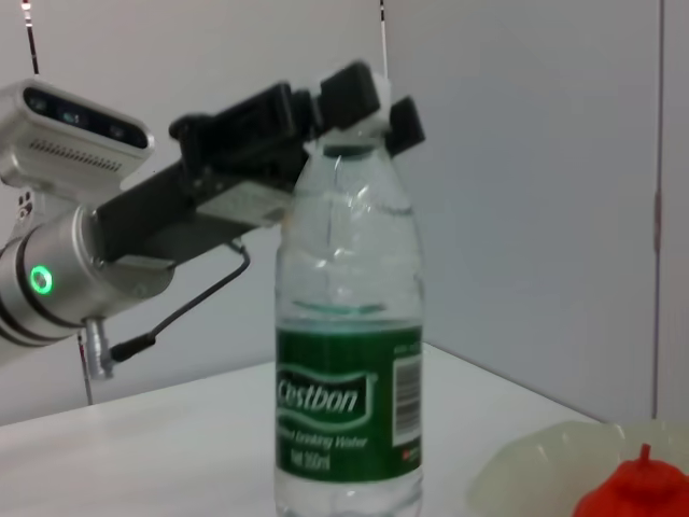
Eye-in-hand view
Input: Assess if the point at (634,399) is at a larger distance from the camera than the point at (473,305). (yes/no)
Output: no
Input: If you measured from the camera, would the point at (647,249) or the point at (498,379) be closer?
Output: the point at (647,249)
Input: Relative to the camera, is the point at (478,167) farther off than the point at (80,478)? (yes/no)
Output: yes
Input: Where along the depth axis is the point at (473,96), counting from the camera?
Output: roughly 70.1 centimetres
